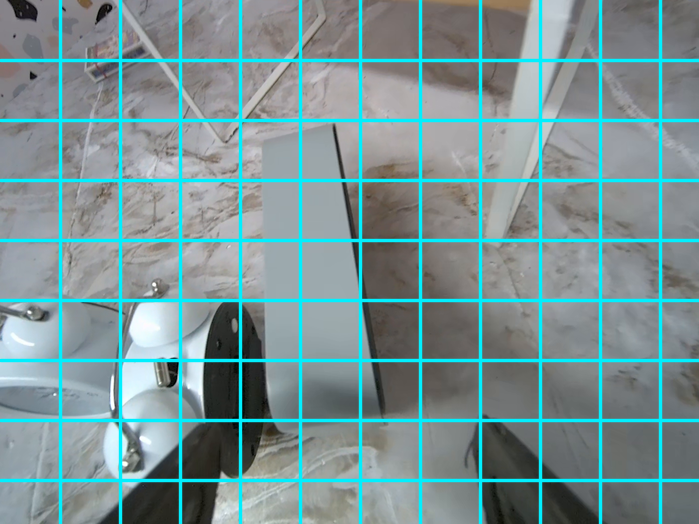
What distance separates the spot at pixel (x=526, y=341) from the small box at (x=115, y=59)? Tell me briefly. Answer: Looks like 58.3 cm.
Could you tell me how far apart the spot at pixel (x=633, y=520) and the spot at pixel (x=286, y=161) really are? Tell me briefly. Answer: Estimated: 23.5 cm.
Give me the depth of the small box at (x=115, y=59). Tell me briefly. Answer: Roughly 45.0 cm from the viewpoint.
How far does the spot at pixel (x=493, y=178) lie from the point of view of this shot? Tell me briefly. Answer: Roughly 25.8 cm.
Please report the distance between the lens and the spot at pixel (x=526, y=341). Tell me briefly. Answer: That's 20.7 cm.
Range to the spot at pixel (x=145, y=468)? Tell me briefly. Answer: Roughly 13.3 cm from the viewpoint.
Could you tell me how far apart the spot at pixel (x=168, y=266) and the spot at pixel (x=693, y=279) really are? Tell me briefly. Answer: Roughly 37.8 cm in a straight line.
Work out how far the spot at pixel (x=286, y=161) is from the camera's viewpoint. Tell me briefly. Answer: The depth is 17.1 cm.
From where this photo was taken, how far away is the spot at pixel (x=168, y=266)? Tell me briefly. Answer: It's roughly 29.8 cm from the lens.
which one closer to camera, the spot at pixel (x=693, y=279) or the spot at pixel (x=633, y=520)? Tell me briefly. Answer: The spot at pixel (x=633, y=520) is nearer.
